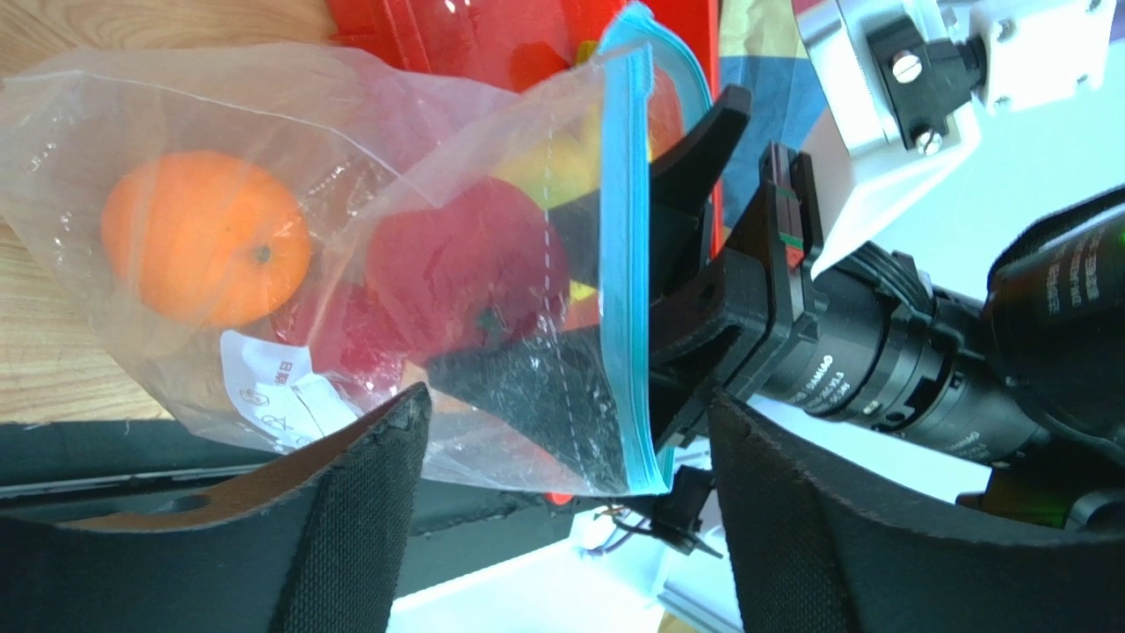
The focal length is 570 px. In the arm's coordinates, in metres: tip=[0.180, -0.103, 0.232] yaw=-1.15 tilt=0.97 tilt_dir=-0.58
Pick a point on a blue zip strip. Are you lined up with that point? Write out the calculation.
Blue zip strip: at (622, 236)
Where the gripper would land, going straight down: (212, 239)
Offset right in the image ≈ 0.009 m
Offset up in the image ≈ 0.042 m
Image right, in the arm's axes = (cos(yaw), sin(yaw)) = (cos(-1.15), sin(-1.15)) = (0.408, -0.913)
Image up, in the arm's axes = (-sin(yaw), cos(yaw)) = (0.913, 0.408)
Move = offset right · image right + offset up · image up = 0.009 · (0.408, -0.913) + 0.042 · (0.913, 0.408) = (0.042, 0.009) m
New position = tip + move = (0.180, -0.103) + (0.042, 0.009) = (0.222, -0.094) m
Length of the move = √(0.042² + 0.009²) = 0.043 m
Lined up (within 0.02 m)? 0.043 ≥ 0.02, so no
